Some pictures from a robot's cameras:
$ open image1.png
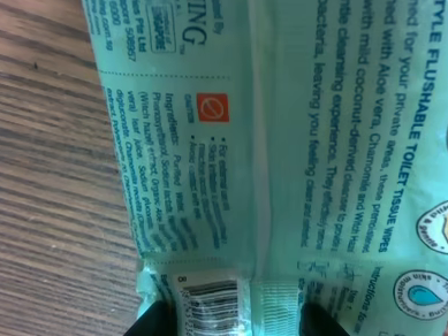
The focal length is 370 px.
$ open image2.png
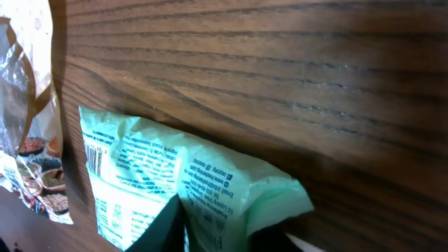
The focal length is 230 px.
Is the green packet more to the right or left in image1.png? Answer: right
